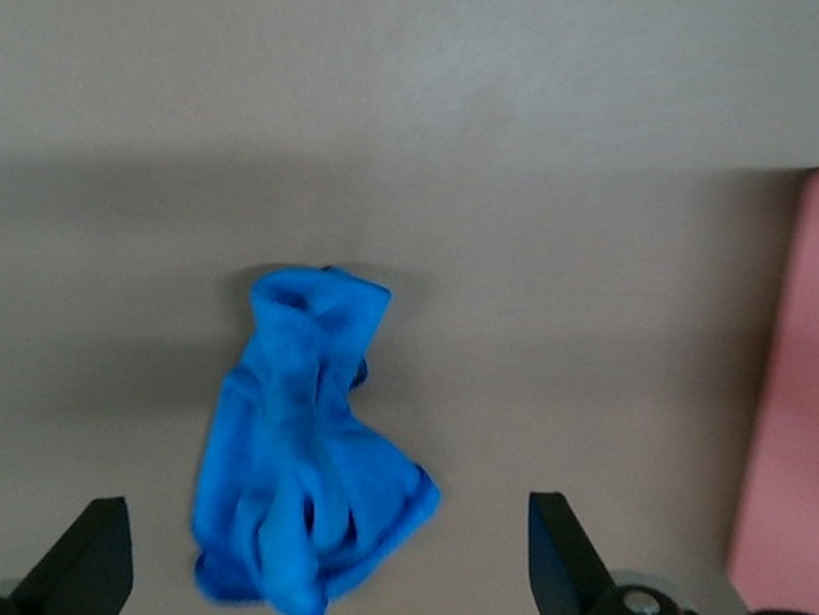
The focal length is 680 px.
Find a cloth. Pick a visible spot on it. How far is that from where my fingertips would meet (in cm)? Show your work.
Where the fingertips would meet: pixel (330, 507), depth ≈ 16.4 cm
Cloth: pixel (309, 442), depth ≈ 25.8 cm
Ahead = object depth - fingertip depth = 25.8 - 16.4 = 9.4 cm
Right of the fingertips ≈ -1.4 cm
Down from the fingertips ≈ 1.0 cm
Straight-line distance = √(ahead² + right² + down²) = √(9.4² + (-1.4)² + 1.0²) = 9.6 cm
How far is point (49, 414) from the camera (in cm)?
29.2
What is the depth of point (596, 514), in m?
0.319
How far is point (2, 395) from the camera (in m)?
0.289
